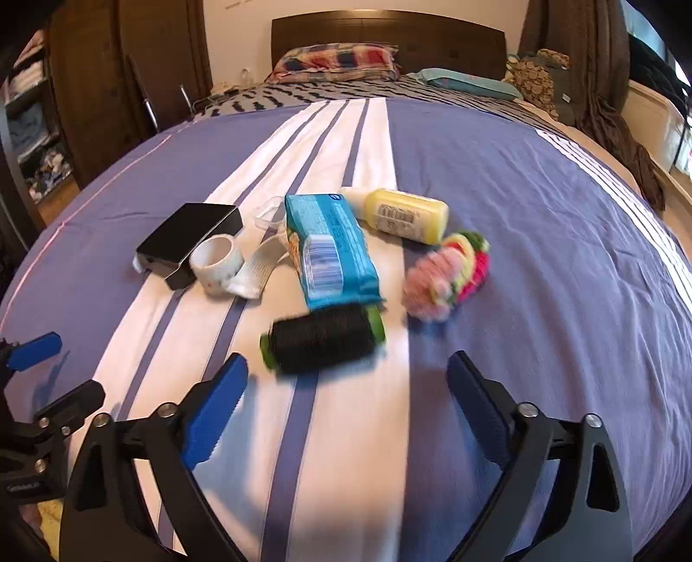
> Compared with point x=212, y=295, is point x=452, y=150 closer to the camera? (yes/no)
no
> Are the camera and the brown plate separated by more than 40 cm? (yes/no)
brown plate not visible
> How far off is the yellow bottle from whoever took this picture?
around 16.7 cm
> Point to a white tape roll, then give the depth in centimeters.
x=216, y=259, 16.4 cm
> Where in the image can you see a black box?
x=190, y=238
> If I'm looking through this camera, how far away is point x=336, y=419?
around 10.5 cm
